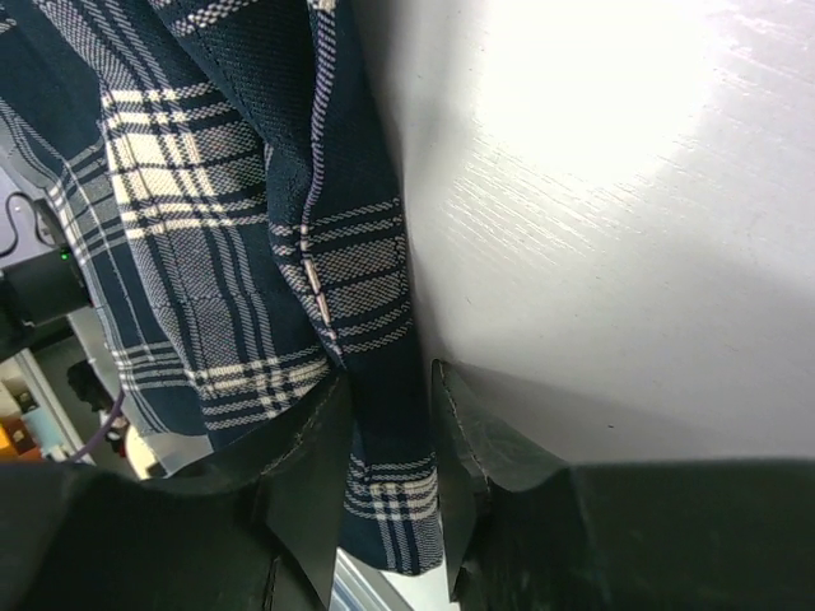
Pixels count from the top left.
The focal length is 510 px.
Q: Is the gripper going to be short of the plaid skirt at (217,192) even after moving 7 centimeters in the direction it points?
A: No.
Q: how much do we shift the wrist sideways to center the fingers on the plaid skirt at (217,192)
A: Left: 4.7 centimeters.
